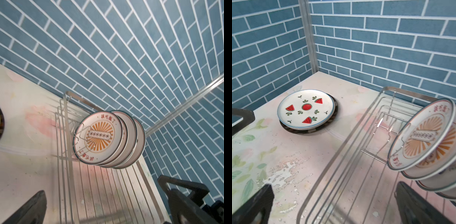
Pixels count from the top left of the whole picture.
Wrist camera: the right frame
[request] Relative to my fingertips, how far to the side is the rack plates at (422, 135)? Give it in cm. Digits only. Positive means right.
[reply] 18.8
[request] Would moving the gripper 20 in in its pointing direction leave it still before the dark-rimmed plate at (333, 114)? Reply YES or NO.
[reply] NO
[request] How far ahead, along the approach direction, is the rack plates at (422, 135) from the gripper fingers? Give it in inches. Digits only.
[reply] 6.0
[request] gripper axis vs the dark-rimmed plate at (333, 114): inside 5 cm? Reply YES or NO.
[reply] NO
